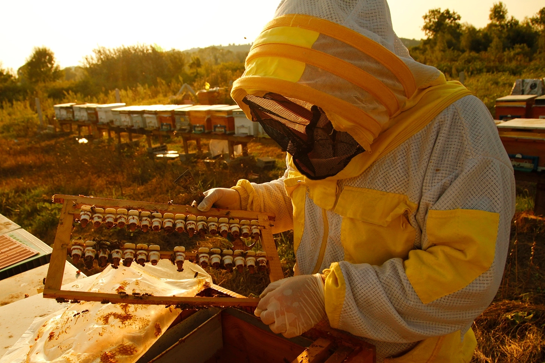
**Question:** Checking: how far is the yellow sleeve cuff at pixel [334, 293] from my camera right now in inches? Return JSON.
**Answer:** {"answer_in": 33.1}

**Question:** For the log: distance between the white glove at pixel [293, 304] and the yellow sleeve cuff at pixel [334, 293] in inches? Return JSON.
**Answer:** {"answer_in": 3.3}

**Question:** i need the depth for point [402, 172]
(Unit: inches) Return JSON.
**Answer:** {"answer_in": 34.4}

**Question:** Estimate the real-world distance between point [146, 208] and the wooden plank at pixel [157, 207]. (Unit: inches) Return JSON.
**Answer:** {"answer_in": 1.0}

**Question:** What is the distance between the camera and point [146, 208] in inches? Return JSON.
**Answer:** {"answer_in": 44.4}

